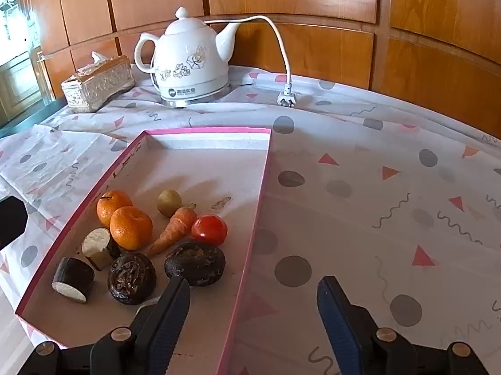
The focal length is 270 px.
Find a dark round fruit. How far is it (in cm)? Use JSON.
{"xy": [198, 261], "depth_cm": 19.6}
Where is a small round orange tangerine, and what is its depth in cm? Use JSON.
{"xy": [131, 227], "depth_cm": 21.9}
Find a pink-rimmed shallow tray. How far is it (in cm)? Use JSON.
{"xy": [210, 165], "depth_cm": 32.8}
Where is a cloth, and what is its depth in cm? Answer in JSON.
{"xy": [442, 229], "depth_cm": 24.8}
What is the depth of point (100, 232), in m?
0.223
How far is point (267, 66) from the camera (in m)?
0.531
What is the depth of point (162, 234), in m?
0.236
